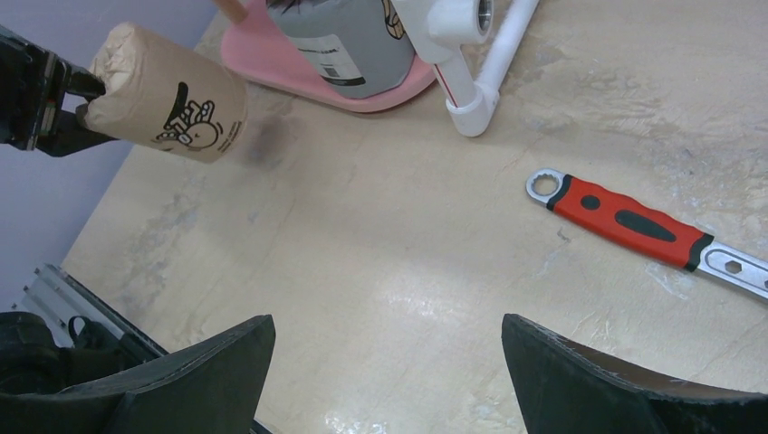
Splitting the photo down the middle, which half would be safe to throw away if the roll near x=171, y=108 is needed, left or right?
[A] left [B] right
B
Gust hitting the roll on its outward-facing side: would it move right or left in the photo?
[A] left [B] right
B
